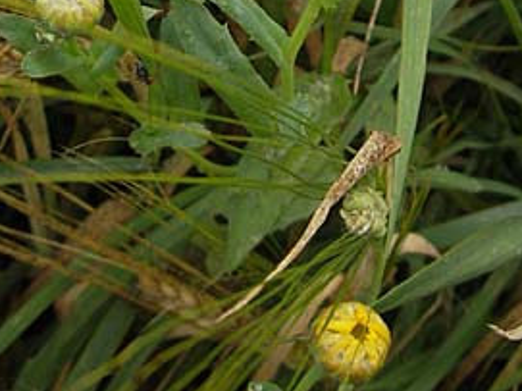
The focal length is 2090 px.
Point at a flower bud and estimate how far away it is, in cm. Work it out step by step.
Location: (351, 341)
Endpoints: (328, 307), (374, 372)
Size in pixels = sqrt((374 - 328)^2 + (372 - 307)^2) = 80 px
Physical size: about 1.4 cm
Distance = focal length * physical size / size in pixels = 2090 * 1.4 / 80 = 36.6 cm
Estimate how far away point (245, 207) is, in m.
0.412
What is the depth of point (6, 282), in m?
0.469
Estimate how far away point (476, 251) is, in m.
0.432
